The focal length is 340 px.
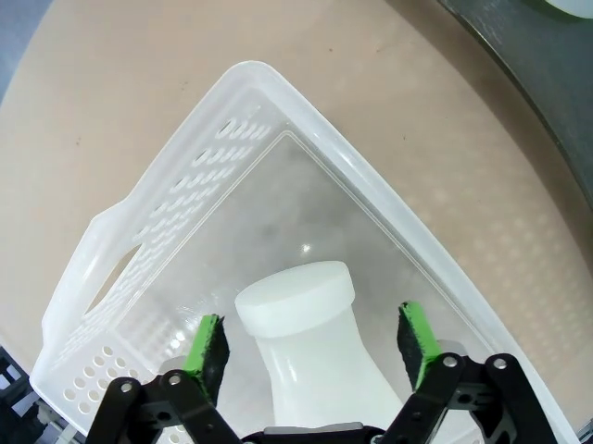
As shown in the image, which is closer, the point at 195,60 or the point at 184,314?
the point at 195,60

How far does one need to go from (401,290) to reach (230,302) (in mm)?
96

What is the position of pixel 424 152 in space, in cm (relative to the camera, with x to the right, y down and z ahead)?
(6.2, -3.6, 15.1)

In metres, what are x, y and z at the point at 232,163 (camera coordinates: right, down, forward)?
(-0.027, -0.027, 0.142)

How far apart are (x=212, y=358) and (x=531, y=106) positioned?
0.193m

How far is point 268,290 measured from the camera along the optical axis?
0.429 feet

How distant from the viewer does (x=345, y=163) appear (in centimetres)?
8.3

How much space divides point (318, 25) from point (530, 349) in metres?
0.237

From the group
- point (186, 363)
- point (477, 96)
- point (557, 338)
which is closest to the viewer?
point (186, 363)

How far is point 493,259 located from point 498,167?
50mm

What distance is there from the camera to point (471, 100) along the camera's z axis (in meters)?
0.142

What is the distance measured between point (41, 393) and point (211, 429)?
145 mm

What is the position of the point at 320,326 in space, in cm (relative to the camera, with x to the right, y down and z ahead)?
(0.9, 3.9, 12.4)

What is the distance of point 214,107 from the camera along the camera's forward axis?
0.264ft

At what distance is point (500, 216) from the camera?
0.514 feet

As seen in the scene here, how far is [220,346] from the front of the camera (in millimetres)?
134

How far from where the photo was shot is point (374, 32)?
0.137 m

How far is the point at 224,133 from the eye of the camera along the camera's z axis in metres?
0.097

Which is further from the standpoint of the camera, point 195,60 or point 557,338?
point 557,338

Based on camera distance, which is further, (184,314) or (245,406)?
(245,406)

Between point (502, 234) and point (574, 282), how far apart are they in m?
0.078

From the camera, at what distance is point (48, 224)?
185 millimetres

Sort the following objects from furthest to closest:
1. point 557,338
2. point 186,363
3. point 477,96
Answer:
point 557,338, point 477,96, point 186,363
